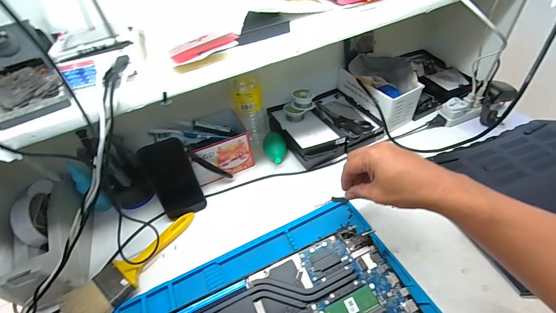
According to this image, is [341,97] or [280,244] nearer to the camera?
[280,244]

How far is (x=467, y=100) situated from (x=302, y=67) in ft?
1.24

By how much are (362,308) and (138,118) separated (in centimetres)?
48.1

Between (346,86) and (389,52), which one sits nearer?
(346,86)

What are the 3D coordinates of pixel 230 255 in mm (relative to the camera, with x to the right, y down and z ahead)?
(-76, 161, 436)

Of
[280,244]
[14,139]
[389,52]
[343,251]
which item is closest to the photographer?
[14,139]

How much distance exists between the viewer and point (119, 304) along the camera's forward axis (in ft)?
1.30

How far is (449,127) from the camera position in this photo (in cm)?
60.6

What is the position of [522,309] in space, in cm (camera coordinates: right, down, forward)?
(32.5, 20.3, 35.6)

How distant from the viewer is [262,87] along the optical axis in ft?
2.04

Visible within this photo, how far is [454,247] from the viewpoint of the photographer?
1.379ft

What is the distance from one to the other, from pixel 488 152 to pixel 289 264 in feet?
1.49

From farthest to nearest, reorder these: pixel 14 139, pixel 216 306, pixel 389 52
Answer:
pixel 389 52 → pixel 216 306 → pixel 14 139

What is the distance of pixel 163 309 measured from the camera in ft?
1.29

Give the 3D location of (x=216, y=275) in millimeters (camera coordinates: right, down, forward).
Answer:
(-98, 188, 425)

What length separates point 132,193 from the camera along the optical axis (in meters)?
0.52

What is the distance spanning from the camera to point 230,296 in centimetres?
35.7

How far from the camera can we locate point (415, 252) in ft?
1.38

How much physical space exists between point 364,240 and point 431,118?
0.38 metres

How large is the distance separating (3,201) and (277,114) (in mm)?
505

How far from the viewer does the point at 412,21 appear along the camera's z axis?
0.75m

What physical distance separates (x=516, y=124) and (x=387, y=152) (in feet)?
1.44

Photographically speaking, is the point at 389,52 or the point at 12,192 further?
the point at 389,52
